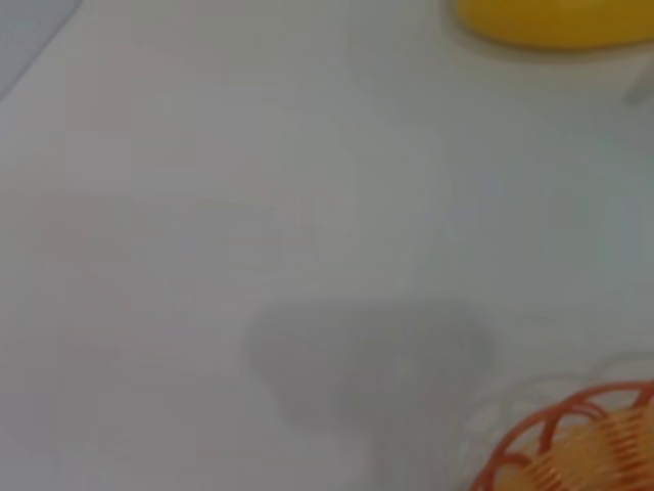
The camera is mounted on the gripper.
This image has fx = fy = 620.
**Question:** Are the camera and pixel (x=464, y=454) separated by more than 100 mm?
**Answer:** yes

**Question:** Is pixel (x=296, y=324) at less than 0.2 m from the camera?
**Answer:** no

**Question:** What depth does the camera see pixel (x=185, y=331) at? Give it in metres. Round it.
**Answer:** roughly 0.30 m

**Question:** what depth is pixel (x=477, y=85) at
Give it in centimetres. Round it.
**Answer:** roughly 35 cm

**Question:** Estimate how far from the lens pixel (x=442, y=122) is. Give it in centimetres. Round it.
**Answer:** roughly 34 cm

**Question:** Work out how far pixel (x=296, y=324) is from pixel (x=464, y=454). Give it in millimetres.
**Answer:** roughly 92 mm

